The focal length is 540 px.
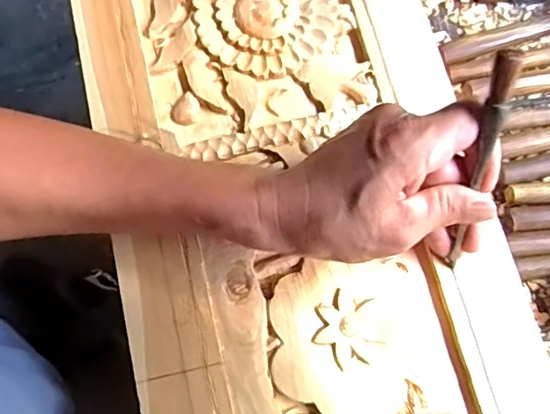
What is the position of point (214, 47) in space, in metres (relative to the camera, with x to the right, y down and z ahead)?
(-0.045, -0.117, 0.397)

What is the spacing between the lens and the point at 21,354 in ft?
1.17

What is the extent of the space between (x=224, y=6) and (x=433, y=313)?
266mm

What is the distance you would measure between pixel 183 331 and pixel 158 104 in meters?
0.16

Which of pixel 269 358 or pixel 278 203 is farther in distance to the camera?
pixel 269 358

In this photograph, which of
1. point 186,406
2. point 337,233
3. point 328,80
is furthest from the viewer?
point 328,80

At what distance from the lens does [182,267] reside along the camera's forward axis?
0.35 m

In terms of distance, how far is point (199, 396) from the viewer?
335 mm

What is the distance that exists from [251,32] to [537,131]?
0.23 meters

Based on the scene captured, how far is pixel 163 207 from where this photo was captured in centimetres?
30.1

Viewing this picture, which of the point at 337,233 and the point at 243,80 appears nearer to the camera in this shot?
the point at 337,233

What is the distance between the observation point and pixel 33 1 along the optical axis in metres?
1.00

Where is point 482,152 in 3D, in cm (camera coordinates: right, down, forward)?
(11.2, -2.9, 29.3)

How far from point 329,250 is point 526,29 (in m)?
0.29

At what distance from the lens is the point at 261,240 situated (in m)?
0.30

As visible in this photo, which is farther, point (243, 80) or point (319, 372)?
point (243, 80)

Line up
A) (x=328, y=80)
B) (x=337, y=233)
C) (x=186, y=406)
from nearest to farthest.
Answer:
1. (x=337, y=233)
2. (x=186, y=406)
3. (x=328, y=80)

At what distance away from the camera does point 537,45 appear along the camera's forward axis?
448 millimetres

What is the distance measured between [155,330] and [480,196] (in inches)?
8.45

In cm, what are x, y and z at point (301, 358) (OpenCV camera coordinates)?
(1.7, 9.5, 34.1)

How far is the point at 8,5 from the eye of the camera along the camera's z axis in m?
1.01

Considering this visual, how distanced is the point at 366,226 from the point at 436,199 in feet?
0.16

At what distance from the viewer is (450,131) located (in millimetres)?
282
